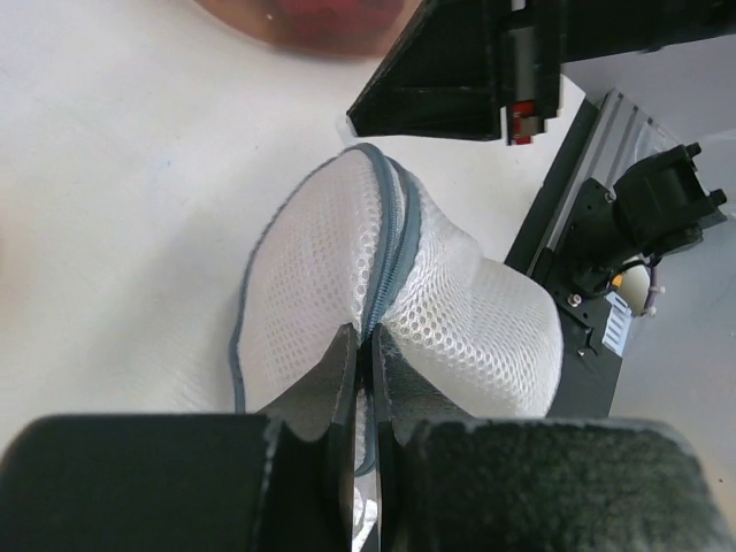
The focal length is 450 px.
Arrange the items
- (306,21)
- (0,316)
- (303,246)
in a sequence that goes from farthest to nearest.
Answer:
(306,21) → (0,316) → (303,246)

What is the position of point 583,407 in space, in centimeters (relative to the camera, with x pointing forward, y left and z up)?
(43.9, -20.9, -12.2)

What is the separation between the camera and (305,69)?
1.510 ft

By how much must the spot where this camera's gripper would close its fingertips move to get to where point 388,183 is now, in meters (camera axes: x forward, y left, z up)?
(0.018, -0.008, 0.054)

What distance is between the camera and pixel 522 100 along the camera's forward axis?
0.188 meters

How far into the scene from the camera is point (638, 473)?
31 millimetres

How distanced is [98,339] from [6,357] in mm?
52

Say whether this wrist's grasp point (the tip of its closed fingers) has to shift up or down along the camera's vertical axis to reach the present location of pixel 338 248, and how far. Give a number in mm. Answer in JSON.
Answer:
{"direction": "up", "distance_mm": 30}

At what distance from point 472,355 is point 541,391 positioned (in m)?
0.038

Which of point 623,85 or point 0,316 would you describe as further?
point 623,85

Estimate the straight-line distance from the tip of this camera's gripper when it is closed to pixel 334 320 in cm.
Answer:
1.3

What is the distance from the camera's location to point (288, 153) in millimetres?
419

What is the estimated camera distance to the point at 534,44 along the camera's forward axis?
0.171m

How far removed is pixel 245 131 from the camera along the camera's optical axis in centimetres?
41.0

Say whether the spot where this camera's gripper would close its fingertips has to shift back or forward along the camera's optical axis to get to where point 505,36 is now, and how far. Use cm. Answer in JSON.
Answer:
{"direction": "forward", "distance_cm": 2.5}

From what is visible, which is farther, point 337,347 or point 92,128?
point 92,128

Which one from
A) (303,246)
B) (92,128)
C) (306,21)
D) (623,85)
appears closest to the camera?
(303,246)

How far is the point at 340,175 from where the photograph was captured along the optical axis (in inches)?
7.45

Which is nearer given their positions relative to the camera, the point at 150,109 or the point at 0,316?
the point at 0,316

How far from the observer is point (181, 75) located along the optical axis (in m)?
0.405

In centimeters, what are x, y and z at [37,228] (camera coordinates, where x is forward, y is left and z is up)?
(31.9, 23.9, 3.9)

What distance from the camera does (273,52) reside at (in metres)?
0.452

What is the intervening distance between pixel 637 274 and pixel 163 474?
60.5 cm

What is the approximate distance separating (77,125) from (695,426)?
668 millimetres

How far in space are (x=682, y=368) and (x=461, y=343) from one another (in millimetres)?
488

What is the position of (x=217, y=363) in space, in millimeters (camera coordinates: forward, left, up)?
(333, 113, -60)

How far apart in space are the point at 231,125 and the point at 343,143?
0.106 meters
